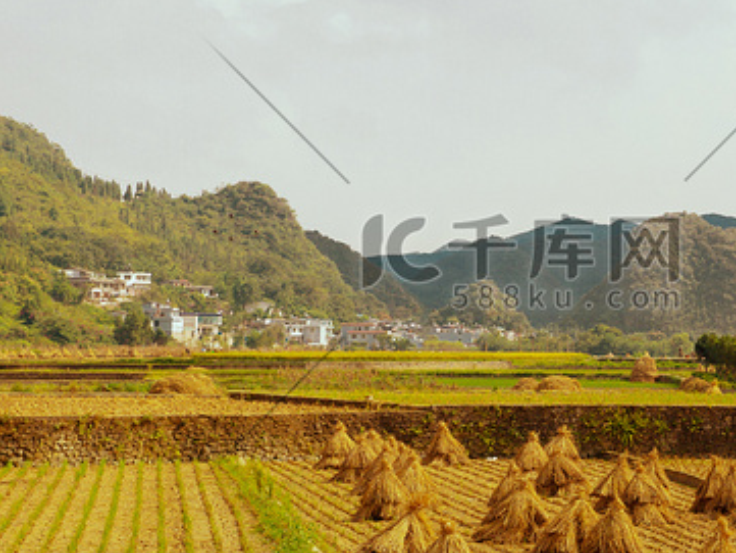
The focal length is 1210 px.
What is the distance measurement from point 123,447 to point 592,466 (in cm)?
1188

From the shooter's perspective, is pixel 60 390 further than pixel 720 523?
Yes

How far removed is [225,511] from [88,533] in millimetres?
3191

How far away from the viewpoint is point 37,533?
2006 centimetres

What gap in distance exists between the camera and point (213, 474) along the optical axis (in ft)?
94.6

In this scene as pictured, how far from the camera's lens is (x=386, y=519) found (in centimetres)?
2158

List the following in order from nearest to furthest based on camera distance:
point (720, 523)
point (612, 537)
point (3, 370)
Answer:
point (720, 523) < point (612, 537) < point (3, 370)

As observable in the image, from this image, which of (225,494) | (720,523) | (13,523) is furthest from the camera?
(225,494)

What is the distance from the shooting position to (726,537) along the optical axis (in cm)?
1415

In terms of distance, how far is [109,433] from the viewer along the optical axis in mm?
31324

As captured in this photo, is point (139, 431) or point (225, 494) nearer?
point (225, 494)

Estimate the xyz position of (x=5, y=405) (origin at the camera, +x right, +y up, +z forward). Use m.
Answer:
(-9.82, -3.51, 34.49)

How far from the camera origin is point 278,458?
107 ft

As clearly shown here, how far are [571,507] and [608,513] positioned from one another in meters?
1.03

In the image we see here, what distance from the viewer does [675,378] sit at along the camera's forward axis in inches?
2412

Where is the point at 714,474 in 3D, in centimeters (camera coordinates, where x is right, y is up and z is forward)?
(664, -381, 2259)

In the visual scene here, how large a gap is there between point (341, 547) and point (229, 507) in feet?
15.9

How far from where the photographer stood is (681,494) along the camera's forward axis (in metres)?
25.4

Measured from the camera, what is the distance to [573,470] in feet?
80.4

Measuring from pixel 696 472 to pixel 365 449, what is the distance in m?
8.42

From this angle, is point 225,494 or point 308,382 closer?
point 225,494

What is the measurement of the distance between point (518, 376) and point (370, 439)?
34.1 m

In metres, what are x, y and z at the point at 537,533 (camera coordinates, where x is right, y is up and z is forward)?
(2.68, -4.07, 18.94)
